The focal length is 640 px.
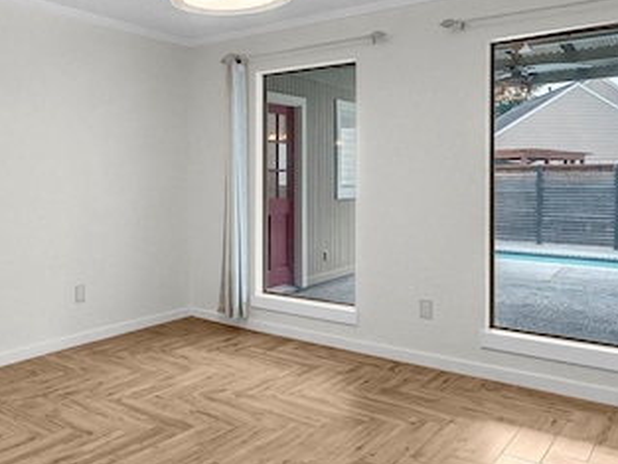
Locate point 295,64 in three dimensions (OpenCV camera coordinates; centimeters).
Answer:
(-12, -135, 504)

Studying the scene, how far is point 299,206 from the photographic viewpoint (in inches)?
286

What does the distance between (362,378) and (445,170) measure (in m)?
1.46

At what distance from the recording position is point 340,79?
304 inches

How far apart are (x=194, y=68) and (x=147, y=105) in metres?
0.66

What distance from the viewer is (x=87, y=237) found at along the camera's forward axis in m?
4.73

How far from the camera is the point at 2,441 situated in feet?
9.85

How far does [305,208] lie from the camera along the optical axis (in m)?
7.32

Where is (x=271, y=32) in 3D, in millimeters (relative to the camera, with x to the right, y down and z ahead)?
(-314, -1633, 5073)

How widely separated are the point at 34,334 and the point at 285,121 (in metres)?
3.66

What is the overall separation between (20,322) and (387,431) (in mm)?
2557

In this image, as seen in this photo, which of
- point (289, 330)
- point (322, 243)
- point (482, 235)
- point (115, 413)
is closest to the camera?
point (115, 413)

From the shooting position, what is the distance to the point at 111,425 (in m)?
3.28

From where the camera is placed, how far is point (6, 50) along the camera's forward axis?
3989 millimetres

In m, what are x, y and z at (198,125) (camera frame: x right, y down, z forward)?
(-1.00, -0.96, 5.54)

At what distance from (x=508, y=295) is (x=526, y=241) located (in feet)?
3.79

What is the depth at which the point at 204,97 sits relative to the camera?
548cm

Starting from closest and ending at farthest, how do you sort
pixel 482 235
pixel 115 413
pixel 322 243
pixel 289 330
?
1. pixel 115 413
2. pixel 482 235
3. pixel 289 330
4. pixel 322 243

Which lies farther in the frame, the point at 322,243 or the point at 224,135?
the point at 322,243

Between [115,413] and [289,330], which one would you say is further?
[289,330]

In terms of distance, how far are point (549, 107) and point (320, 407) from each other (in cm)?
277

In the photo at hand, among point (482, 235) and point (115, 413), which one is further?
point (482, 235)

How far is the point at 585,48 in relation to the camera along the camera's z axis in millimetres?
4287
